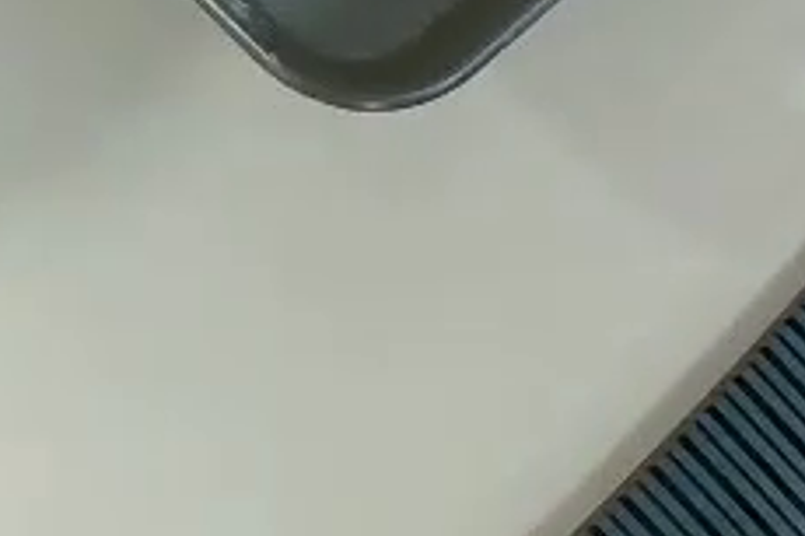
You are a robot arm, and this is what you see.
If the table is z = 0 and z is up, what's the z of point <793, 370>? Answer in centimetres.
Measured up from the table, point <793, 370> is at 1.7 cm.
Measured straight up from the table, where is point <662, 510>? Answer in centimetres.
Relative to the table, the height of point <662, 510> is 1.5 cm.
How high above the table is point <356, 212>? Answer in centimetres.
Measured up from the table, point <356, 212> is at 0.0 cm.
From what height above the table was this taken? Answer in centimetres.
The camera is 47.5 cm above the table.
